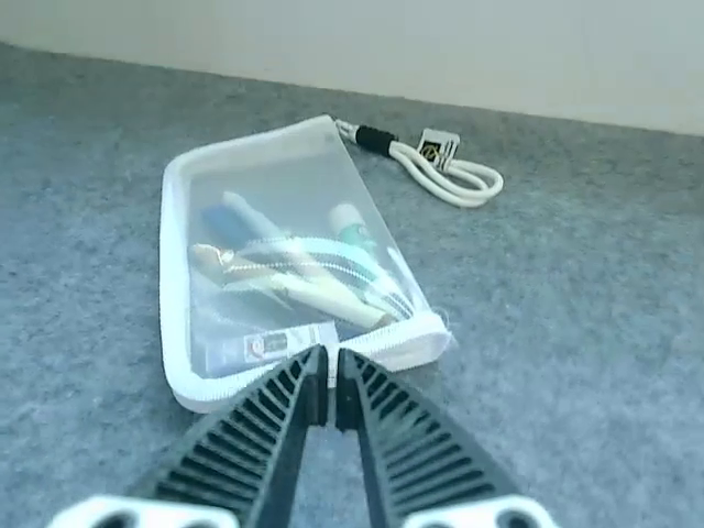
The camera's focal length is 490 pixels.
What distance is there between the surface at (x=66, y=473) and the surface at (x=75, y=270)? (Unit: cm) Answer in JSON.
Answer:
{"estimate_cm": 12.7}
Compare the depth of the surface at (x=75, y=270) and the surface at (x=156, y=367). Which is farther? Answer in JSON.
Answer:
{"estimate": "surface at (x=75, y=270)"}
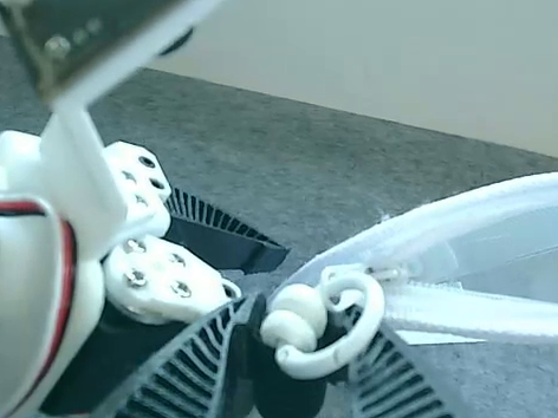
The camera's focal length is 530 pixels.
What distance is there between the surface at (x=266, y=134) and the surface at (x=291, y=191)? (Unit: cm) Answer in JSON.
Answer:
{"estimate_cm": 8.1}
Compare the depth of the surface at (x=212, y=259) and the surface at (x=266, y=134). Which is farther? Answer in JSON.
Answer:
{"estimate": "surface at (x=266, y=134)"}
